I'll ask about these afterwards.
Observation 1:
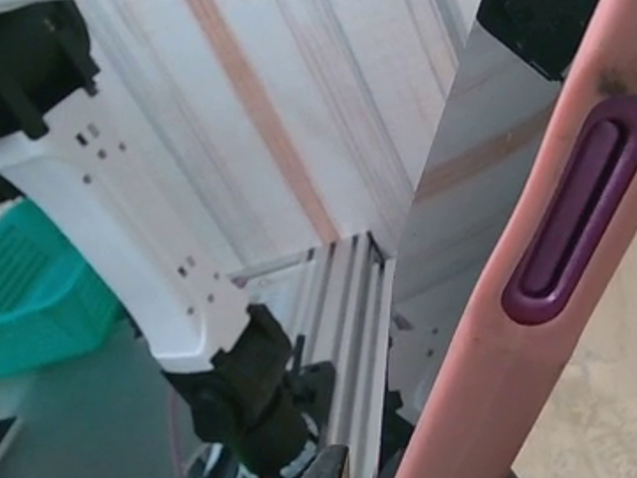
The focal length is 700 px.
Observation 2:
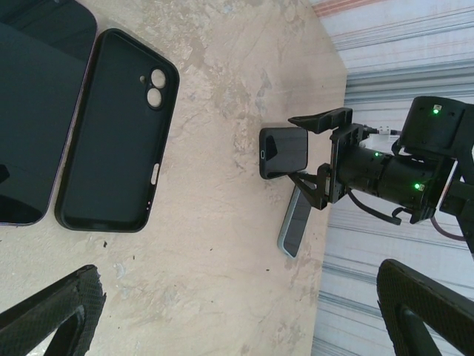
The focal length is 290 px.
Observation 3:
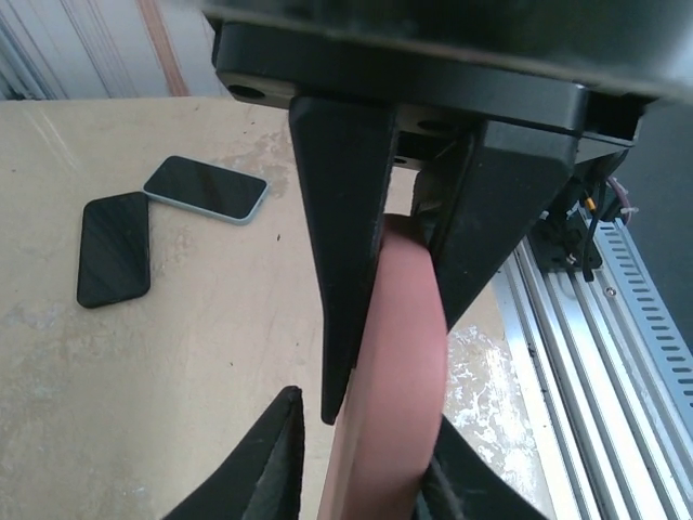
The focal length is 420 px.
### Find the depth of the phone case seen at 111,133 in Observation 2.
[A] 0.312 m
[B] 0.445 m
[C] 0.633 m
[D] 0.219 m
[D] 0.219 m

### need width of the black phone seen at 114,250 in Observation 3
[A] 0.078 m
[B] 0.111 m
[A] 0.078 m

